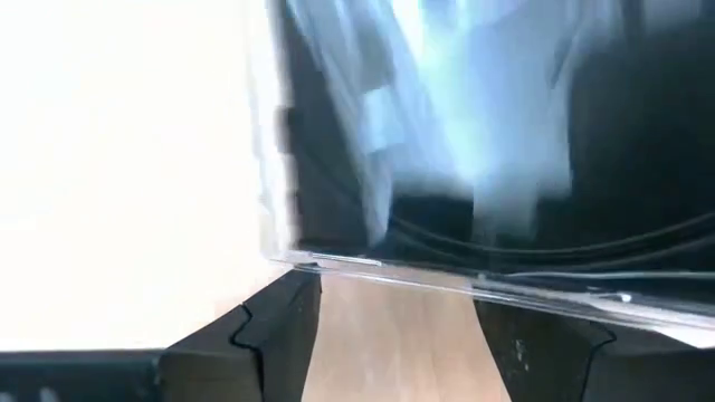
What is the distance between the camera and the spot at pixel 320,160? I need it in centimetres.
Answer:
The camera is 12.6 cm from the spot at pixel 320,160.
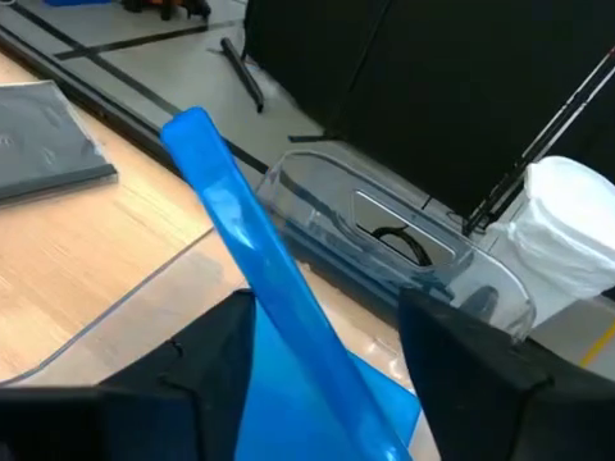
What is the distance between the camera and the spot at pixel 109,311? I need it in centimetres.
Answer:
The camera is 26.0 cm from the spot at pixel 109,311.
